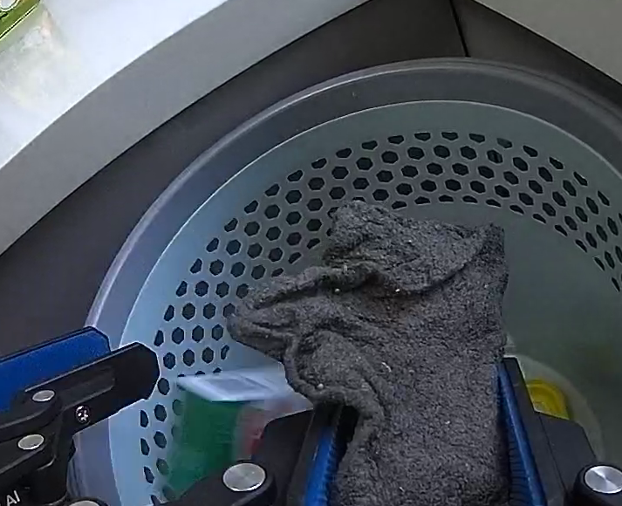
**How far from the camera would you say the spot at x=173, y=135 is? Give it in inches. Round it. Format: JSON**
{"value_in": 10}

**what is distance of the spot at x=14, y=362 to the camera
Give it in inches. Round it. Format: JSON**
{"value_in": 7}

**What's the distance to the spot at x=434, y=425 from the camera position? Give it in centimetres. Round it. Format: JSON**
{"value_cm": 10}

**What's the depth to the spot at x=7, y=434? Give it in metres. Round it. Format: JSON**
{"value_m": 0.12}

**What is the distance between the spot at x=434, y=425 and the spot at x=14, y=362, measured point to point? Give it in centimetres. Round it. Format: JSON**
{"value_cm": 15}

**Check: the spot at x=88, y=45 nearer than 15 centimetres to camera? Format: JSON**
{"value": false}

